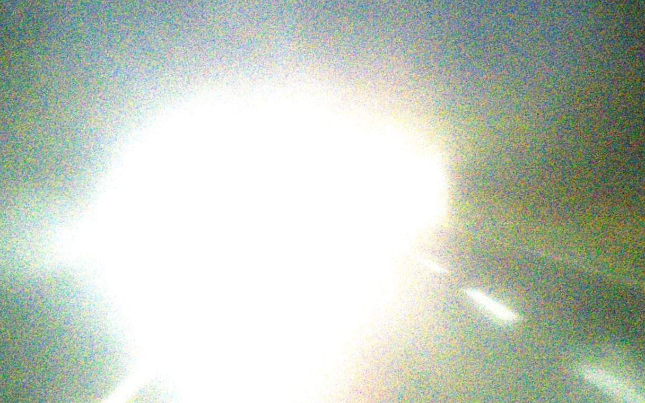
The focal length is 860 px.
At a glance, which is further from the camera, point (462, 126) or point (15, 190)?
point (462, 126)

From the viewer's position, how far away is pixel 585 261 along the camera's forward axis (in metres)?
18.3

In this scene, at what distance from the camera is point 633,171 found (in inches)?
1234

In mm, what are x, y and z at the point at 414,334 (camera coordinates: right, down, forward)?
(958, 1316, 8907)

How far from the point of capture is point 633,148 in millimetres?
28608

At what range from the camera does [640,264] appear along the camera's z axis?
647 inches

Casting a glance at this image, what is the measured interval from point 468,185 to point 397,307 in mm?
46844

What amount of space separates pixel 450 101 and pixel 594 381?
5065 cm

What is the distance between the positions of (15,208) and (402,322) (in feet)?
103

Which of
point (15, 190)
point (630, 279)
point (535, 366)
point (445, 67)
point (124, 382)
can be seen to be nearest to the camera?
point (124, 382)

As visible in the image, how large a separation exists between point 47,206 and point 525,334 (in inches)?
1448

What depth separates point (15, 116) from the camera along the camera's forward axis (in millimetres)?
40154

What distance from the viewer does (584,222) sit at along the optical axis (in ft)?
104

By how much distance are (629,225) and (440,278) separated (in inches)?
1173

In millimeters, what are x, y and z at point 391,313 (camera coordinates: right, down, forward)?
(839, 1293, 10374)

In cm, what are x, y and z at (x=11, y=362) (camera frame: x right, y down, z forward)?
(-270, 134, 755)

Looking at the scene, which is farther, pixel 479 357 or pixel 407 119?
pixel 407 119

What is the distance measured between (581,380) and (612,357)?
1.75 ft

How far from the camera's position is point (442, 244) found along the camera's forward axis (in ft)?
187

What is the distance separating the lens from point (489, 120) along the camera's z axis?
57.6m

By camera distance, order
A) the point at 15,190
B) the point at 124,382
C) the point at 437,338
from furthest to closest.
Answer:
the point at 15,190 → the point at 437,338 → the point at 124,382

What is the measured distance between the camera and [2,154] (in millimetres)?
37975

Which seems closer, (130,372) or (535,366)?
(130,372)
